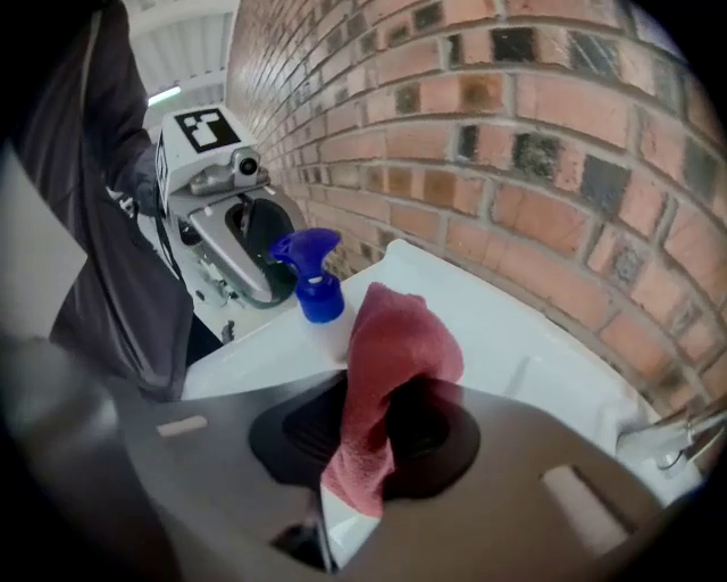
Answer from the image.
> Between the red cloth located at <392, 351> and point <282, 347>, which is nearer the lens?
The red cloth located at <392, 351> is the nearer one.
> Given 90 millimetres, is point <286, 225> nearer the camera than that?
No.
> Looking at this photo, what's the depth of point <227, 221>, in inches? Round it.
Somewhere near 4 inches.
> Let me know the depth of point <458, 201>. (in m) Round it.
The depth is 0.20 metres.
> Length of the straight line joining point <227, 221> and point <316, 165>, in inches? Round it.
It's about 17 inches.
